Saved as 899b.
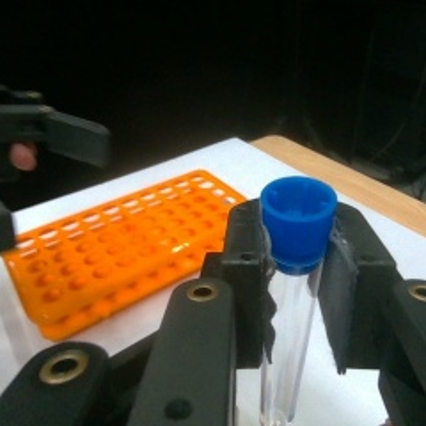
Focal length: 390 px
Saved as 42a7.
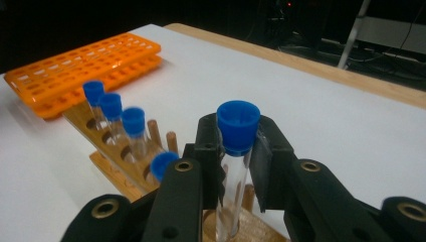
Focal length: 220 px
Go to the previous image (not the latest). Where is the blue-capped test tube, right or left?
right
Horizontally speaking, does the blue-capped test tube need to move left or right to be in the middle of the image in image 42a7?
right
